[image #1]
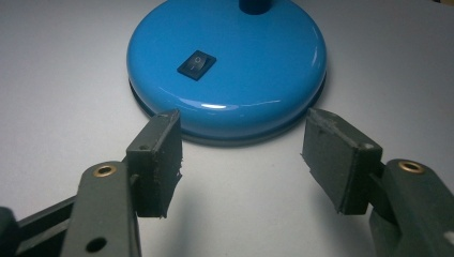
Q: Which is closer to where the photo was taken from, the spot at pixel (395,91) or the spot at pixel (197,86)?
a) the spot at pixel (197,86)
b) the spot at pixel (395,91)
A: a) the spot at pixel (197,86)
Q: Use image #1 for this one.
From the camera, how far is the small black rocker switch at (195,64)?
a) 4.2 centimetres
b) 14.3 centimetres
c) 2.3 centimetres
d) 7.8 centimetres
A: b) 14.3 centimetres
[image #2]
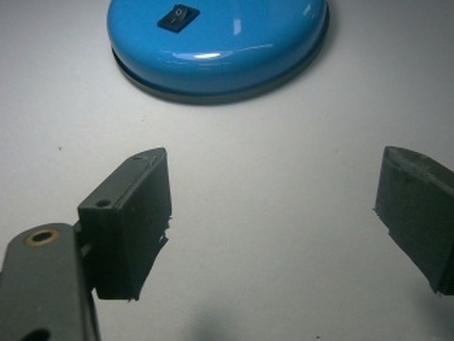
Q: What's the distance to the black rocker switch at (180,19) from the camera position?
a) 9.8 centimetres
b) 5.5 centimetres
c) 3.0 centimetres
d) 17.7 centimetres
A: d) 17.7 centimetres
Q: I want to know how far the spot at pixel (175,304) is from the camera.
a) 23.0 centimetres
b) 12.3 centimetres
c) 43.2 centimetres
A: b) 12.3 centimetres
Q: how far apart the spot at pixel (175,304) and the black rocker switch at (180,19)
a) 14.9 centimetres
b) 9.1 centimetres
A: a) 14.9 centimetres
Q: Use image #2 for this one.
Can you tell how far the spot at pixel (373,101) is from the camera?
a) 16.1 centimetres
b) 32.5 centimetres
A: a) 16.1 centimetres
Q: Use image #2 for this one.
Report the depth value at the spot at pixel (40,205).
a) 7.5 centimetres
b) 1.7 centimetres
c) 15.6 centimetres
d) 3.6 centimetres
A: c) 15.6 centimetres
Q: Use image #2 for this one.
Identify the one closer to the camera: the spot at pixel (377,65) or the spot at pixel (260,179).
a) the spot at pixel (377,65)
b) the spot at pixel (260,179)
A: b) the spot at pixel (260,179)
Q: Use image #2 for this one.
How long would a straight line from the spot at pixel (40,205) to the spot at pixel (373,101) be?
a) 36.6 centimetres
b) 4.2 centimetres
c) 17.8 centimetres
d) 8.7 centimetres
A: c) 17.8 centimetres
